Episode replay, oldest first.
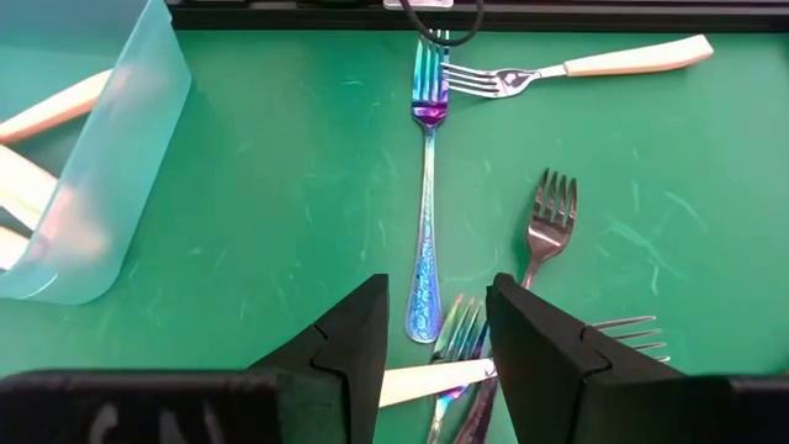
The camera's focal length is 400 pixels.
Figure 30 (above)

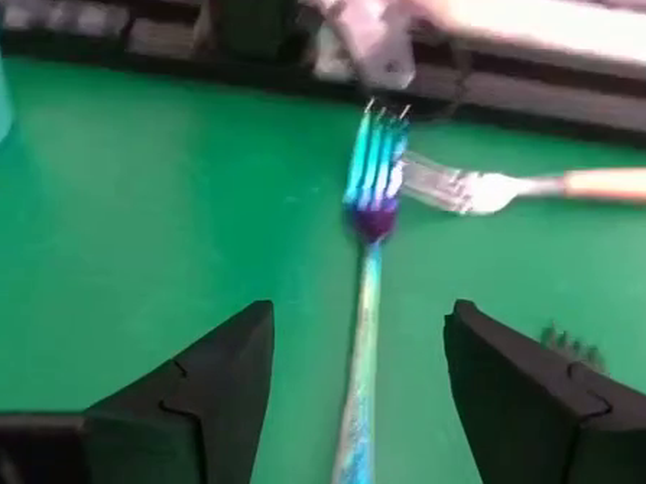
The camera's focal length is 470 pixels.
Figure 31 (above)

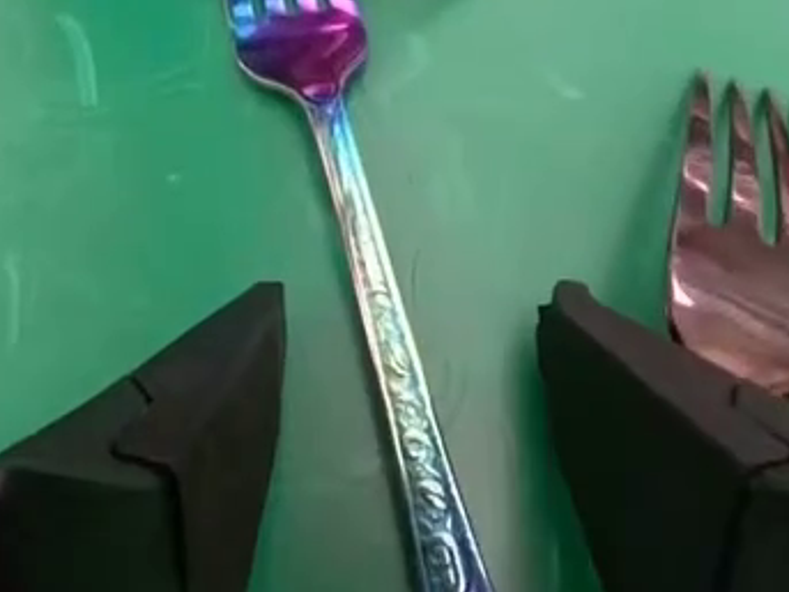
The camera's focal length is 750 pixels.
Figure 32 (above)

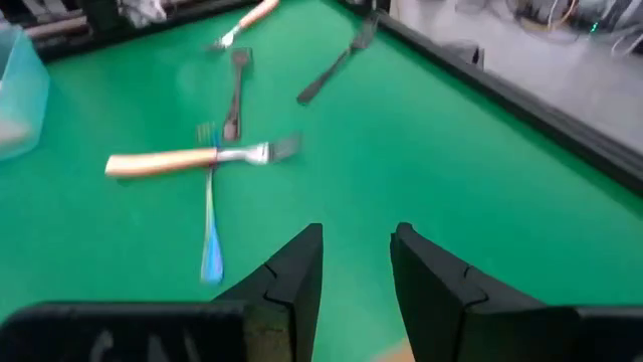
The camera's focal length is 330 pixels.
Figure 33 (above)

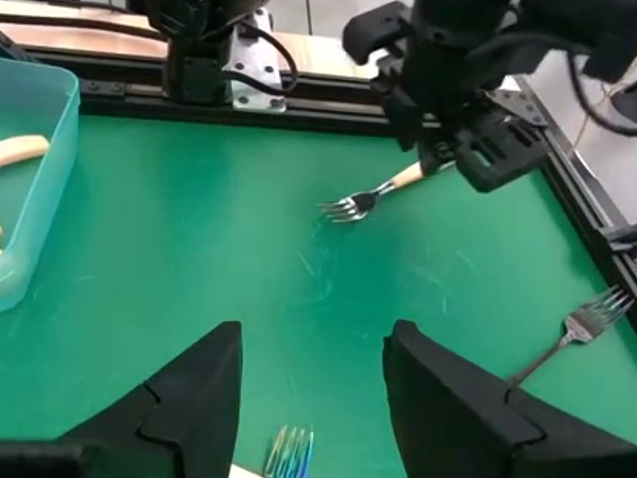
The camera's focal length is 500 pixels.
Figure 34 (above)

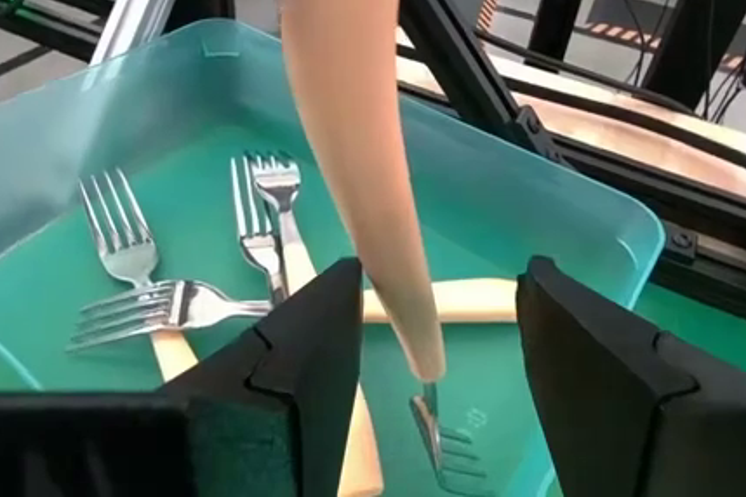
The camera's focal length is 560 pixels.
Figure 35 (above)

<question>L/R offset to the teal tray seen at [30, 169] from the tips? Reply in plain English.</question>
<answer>About 17.7 cm to the left.</answer>
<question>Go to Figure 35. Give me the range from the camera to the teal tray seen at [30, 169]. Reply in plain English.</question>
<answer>26.1 cm, roughly.</answer>
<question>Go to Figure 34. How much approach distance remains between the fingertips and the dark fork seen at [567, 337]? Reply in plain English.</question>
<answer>I'd say 25.6 cm.</answer>
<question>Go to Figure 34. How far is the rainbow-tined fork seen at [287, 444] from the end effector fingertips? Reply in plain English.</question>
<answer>Close to 22.2 cm.</answer>
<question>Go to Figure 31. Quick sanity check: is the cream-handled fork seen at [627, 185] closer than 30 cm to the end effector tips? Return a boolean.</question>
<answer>True</answer>
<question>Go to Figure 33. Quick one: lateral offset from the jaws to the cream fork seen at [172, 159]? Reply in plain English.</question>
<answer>Maybe 17.1 cm to the left.</answer>
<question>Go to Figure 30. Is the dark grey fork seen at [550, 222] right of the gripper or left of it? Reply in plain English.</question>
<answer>right</answer>
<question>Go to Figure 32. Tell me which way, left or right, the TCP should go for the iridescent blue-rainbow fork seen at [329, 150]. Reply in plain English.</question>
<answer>That's left.</answer>
